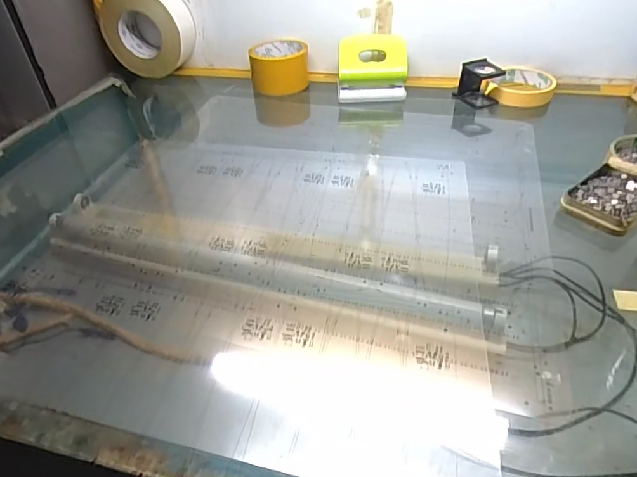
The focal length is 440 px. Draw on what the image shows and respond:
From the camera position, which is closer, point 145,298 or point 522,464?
point 145,298

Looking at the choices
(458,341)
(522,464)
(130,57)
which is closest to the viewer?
(458,341)

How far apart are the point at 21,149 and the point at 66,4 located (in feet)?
1.242

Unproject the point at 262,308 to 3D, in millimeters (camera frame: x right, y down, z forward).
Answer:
(-46, 56, 357)

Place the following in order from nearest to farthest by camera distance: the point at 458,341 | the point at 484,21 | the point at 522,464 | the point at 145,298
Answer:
the point at 458,341 → the point at 145,298 → the point at 522,464 → the point at 484,21

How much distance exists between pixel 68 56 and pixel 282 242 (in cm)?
77.0

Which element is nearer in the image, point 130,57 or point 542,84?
point 542,84

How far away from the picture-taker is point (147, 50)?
2.485ft

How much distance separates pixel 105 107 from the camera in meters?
0.789

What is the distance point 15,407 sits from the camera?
300 millimetres

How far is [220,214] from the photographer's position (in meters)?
0.455

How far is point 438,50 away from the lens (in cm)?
69.6

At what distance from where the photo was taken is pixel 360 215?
1.459ft

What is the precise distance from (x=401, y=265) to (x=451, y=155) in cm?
20.2

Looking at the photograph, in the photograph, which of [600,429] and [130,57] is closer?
[600,429]

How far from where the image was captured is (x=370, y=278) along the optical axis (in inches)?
15.00

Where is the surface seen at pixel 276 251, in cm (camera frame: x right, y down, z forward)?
(-3.9, 1.2, 40.9)

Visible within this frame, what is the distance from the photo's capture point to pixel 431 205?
45.5cm

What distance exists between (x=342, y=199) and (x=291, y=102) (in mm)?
344

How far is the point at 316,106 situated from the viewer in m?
0.760

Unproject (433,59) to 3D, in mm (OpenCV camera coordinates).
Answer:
(180, -285, 706)

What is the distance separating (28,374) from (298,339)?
385mm

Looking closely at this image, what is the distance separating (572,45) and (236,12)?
20.18 inches
